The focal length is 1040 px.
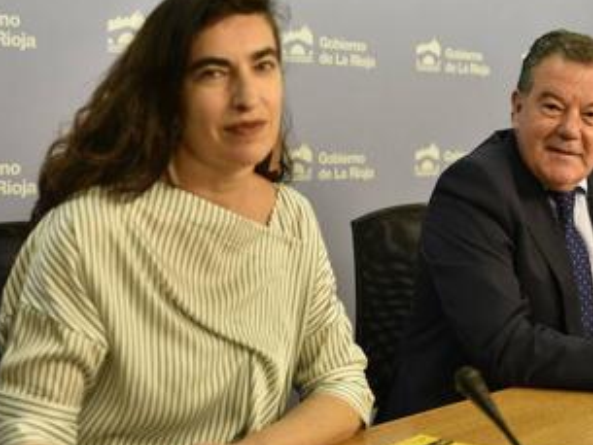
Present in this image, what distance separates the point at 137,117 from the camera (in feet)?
5.16

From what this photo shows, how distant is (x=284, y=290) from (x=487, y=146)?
76 cm

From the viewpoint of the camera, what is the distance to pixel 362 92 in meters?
3.53

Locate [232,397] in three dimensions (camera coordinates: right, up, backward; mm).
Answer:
(-94, -258, -1568)

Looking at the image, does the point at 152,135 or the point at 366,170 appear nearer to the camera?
the point at 152,135

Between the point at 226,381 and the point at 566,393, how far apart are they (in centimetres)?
62

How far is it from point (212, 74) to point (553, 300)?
88 cm

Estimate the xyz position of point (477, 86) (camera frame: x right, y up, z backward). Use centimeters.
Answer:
(69, 52, -394)

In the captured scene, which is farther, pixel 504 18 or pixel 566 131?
pixel 504 18

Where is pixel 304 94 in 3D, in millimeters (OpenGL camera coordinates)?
(26, 411, -3344)

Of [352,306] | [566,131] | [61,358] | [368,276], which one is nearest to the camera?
[61,358]

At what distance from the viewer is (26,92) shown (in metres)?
2.72

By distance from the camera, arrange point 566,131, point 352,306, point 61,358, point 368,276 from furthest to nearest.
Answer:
point 352,306, point 368,276, point 566,131, point 61,358

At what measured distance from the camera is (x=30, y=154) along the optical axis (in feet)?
8.99

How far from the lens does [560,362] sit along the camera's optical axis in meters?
1.80

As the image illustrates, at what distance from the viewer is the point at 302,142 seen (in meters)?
3.37

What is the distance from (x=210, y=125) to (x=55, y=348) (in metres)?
0.39

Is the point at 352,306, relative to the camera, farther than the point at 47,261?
Yes

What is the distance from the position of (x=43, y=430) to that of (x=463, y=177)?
41.4 inches

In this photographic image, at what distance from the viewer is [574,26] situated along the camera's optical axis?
14.2 ft

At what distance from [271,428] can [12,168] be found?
4.87 feet

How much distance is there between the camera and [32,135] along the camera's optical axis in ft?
8.99

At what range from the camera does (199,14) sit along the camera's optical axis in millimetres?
1552
